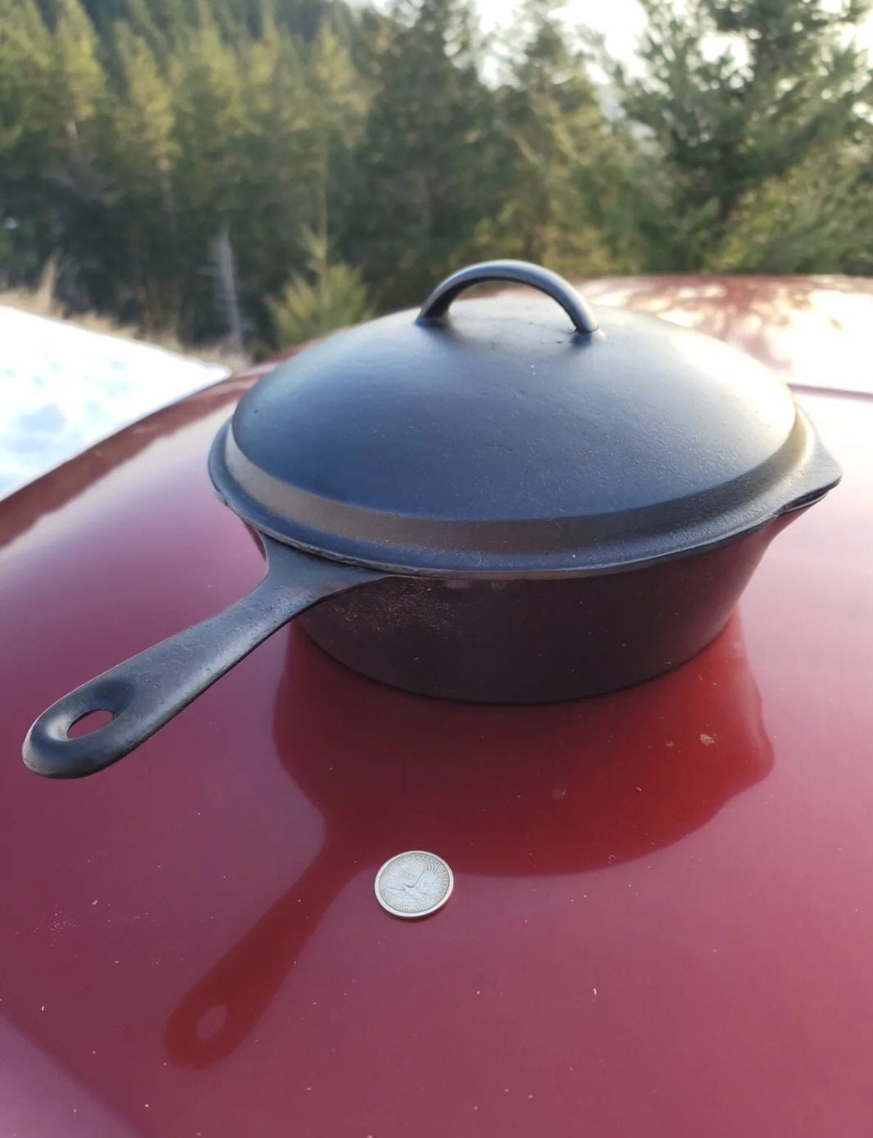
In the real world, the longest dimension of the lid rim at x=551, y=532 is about 216 mm.
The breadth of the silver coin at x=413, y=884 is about 24 mm.
